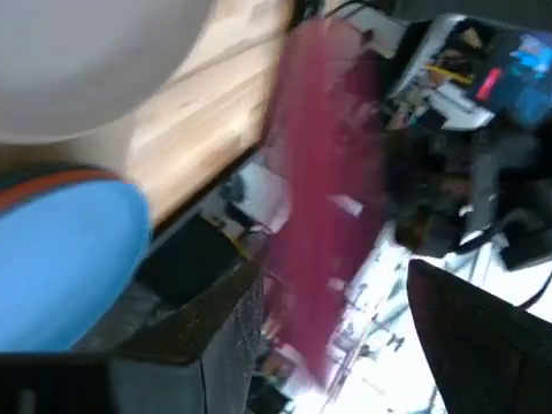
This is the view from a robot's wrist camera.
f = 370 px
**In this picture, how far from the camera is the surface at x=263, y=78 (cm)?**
Roughly 59.2 cm.

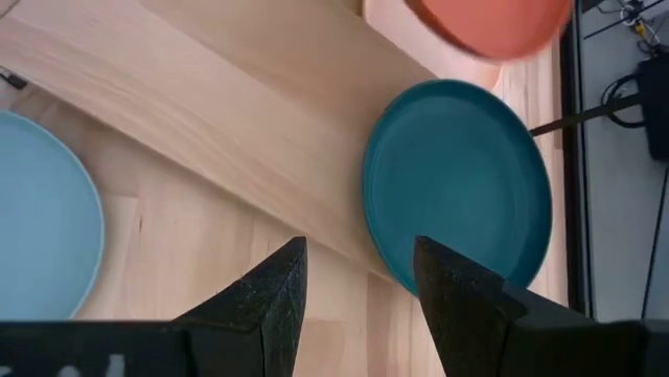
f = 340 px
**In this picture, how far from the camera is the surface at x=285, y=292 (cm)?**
Roughly 7.4 cm.

